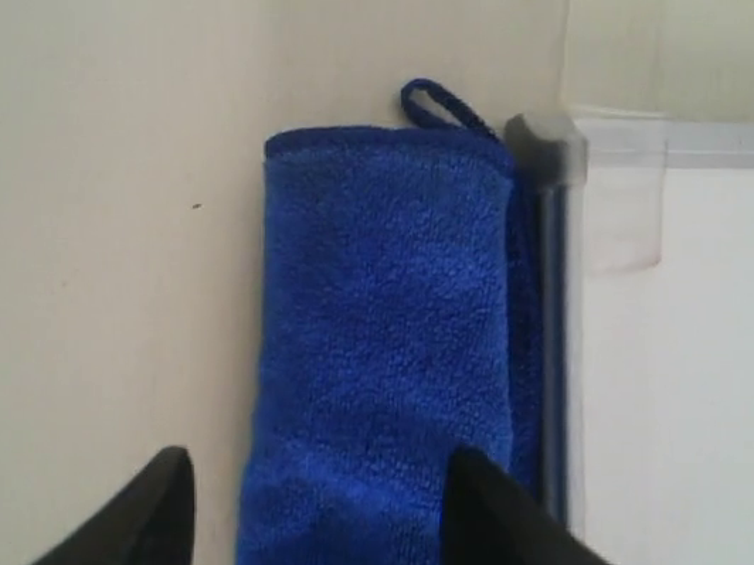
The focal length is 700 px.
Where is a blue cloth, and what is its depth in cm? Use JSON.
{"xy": [370, 312], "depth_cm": 16.5}
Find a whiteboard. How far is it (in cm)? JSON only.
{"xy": [685, 356], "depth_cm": 21.4}
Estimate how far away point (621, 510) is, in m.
0.21
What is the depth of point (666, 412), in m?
0.21
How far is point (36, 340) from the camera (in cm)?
19.1
